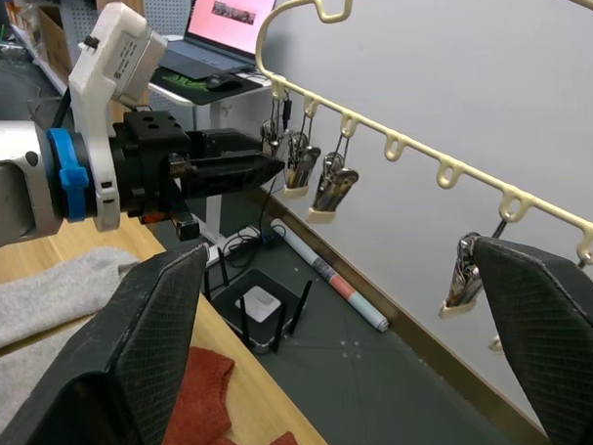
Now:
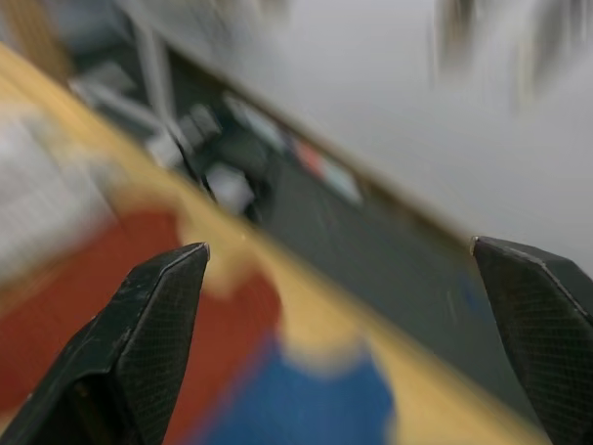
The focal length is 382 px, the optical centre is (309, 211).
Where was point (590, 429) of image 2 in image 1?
on the gripper
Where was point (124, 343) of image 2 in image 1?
on the gripper
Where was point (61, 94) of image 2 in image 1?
[151, 245]
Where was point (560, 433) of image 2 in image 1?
on the gripper
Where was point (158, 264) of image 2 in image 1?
on the gripper
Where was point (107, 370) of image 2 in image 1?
on the gripper
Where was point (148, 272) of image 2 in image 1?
on the gripper
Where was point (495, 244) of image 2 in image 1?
on the gripper
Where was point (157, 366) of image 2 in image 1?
on the gripper
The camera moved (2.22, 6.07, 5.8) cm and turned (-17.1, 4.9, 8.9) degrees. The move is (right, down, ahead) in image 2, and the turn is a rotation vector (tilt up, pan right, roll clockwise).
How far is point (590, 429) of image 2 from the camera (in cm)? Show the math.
Match in image 1: it moves with the camera, so can't triangulate
Estimated depth ≈ 6.3 cm
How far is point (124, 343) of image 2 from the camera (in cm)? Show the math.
Match in image 1: it moves with the camera, so can't triangulate
Estimated depth ≈ 6.0 cm
